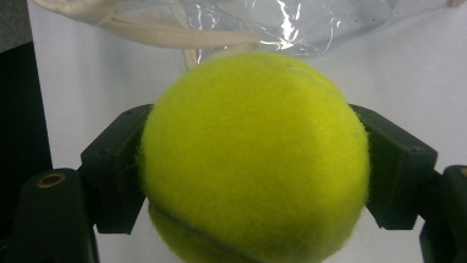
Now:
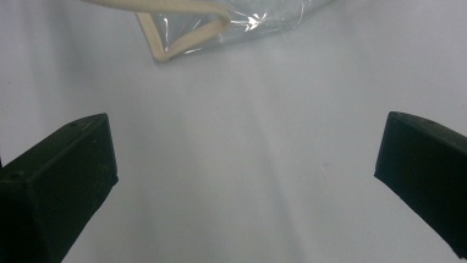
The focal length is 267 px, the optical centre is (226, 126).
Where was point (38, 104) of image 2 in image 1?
[82, 97]
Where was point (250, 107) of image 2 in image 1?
hidden
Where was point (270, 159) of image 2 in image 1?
hidden
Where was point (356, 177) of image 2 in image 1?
hidden
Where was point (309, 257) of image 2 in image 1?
hidden
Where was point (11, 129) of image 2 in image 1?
[59, 116]
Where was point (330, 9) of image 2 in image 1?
[358, 38]
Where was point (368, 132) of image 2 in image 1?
hidden
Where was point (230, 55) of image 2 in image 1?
hidden
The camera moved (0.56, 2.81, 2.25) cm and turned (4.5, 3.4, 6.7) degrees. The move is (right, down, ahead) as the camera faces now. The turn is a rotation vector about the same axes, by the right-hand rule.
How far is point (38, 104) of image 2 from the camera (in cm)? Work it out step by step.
Same point in image 1: (82, 97)
Lens distortion: small
Corrected for the turn = (82, 97) rotated by (-4.5, -3.4, -6.7) degrees = (60, 136)
Shift in y = 136 - 104 = 32 px
Pixels from centre = 136 - 126 = 10 px
Depth = (focal length × move down - pixels from centre × move ahead) / shift = (267 × 2.81 - 10 × 2.25) / 32 = (750.27 - 22.5) / 32 = 727.77 / 32 = 22.7 cm
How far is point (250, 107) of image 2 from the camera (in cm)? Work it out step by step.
Same point in image 1: hidden, so can't triangulate
Depth ≈ 21.7 cm
